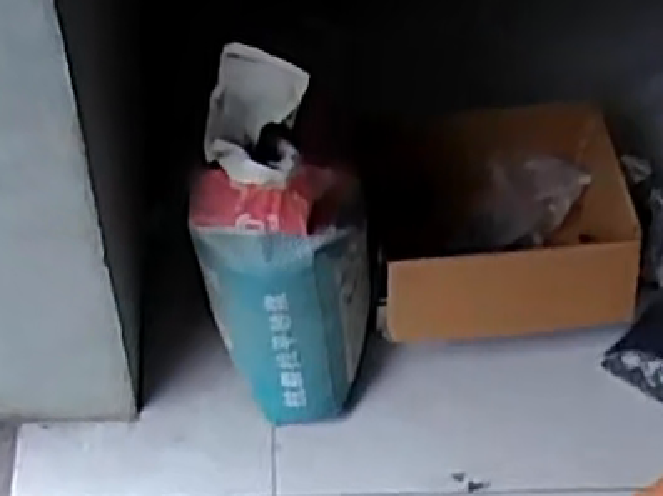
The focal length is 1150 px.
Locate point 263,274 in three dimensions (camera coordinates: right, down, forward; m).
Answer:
(-0.086, 0.033, 1.433)

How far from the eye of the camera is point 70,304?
4.446ft

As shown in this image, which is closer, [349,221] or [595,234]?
[349,221]

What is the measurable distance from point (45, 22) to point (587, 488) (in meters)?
0.951

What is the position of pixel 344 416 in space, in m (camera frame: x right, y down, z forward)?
(0.018, 0.231, 1.572)

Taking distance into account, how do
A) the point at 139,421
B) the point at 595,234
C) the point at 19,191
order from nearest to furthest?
the point at 19,191 → the point at 139,421 → the point at 595,234

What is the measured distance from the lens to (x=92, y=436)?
5.131 feet

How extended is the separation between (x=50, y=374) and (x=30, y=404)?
72 millimetres

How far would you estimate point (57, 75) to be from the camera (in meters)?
1.046

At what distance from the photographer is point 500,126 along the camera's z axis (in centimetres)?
169.5

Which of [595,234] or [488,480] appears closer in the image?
[488,480]

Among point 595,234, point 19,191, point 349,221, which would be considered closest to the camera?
point 19,191

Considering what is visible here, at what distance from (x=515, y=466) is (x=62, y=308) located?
0.641m

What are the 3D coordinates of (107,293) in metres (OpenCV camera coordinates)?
(-0.259, 0.052, 1.327)

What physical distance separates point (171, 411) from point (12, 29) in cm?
73.2

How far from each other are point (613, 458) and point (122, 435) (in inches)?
26.45

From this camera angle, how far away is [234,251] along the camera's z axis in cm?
141.6

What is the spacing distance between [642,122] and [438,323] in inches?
17.90

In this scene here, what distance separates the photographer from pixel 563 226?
175.4cm

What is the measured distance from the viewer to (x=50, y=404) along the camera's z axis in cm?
153.2

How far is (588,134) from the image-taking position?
1714mm

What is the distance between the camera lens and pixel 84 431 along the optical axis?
156.4 centimetres

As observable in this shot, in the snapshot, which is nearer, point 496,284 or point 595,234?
point 496,284
